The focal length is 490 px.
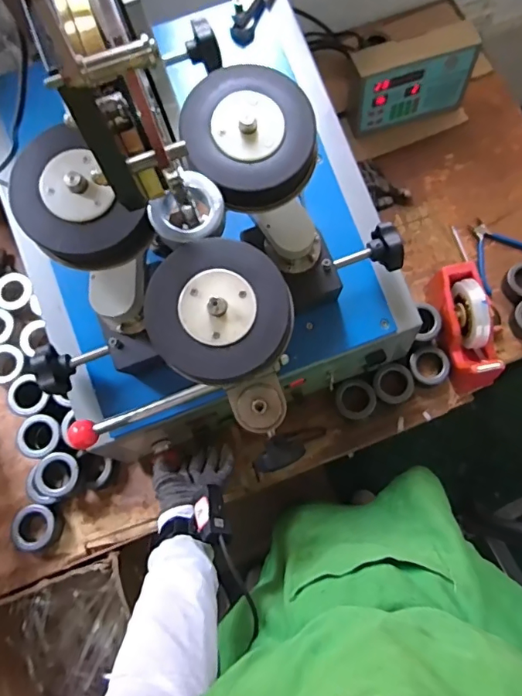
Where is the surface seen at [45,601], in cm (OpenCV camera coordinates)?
(-42.0, 50.4, 100.9)

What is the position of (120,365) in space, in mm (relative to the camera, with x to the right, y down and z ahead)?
(-165, 22, 611)

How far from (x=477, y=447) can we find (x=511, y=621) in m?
1.08

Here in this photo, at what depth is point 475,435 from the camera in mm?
1420

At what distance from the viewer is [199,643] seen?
443 millimetres

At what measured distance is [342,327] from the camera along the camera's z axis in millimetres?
674

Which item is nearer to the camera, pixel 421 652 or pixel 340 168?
pixel 421 652

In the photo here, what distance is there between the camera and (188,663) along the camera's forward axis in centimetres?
42.0

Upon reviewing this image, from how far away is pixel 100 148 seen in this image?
14.92 inches

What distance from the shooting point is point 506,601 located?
1.515 ft

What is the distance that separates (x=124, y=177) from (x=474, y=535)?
1.29 m

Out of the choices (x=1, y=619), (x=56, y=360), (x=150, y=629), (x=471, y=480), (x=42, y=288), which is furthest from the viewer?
(x=471, y=480)

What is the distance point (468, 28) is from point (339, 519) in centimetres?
87.1

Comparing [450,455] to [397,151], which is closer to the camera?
[397,151]

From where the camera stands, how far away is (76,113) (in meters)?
0.35

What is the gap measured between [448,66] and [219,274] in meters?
0.69

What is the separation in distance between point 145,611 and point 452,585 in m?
0.29

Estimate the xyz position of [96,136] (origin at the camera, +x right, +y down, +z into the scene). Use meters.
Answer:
(-0.117, -0.153, 0.371)

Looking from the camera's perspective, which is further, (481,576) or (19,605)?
(19,605)

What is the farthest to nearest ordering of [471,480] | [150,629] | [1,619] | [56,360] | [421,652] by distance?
[471,480] > [1,619] > [56,360] > [150,629] > [421,652]

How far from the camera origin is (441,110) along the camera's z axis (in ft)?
3.09

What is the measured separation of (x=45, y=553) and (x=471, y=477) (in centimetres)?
112.5

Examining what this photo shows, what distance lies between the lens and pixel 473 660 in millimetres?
282
